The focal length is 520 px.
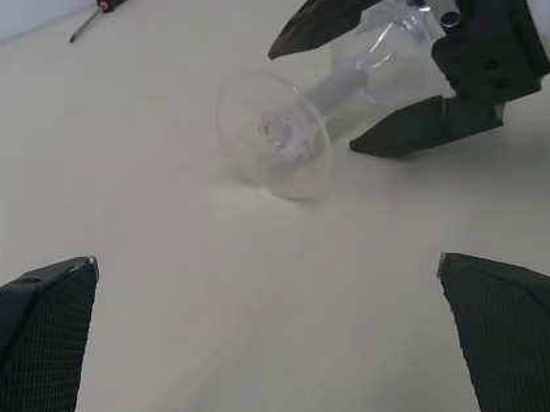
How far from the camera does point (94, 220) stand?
0.885 feet

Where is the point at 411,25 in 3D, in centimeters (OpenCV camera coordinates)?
(7.0, -9.4, 27.7)

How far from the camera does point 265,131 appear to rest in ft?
0.948

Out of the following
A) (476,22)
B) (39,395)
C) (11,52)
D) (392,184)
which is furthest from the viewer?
(11,52)

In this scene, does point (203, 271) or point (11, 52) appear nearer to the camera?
point (203, 271)

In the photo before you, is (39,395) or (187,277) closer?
(39,395)

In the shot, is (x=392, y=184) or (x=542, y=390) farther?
(x=392, y=184)

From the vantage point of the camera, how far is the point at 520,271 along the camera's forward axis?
3.45 inches

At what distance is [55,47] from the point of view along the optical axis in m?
0.510

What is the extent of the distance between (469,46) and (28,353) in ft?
0.649

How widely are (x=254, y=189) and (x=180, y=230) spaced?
4.6cm

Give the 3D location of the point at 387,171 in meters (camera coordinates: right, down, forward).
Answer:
(0.057, -0.017, 0.272)

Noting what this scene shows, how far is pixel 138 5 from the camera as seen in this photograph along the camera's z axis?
58.9 centimetres

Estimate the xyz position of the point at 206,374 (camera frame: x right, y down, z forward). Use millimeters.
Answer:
(-26, 63, 188)

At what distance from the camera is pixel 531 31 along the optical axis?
200 mm

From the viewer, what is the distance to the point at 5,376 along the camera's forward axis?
0.060 meters

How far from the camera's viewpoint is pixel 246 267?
0.762ft

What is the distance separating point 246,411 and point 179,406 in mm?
25

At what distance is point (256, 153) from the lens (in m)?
0.285

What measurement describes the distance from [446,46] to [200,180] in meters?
0.142

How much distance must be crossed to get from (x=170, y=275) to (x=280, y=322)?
0.059 metres

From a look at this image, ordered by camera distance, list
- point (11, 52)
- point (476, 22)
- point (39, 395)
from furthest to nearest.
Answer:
point (11, 52), point (476, 22), point (39, 395)
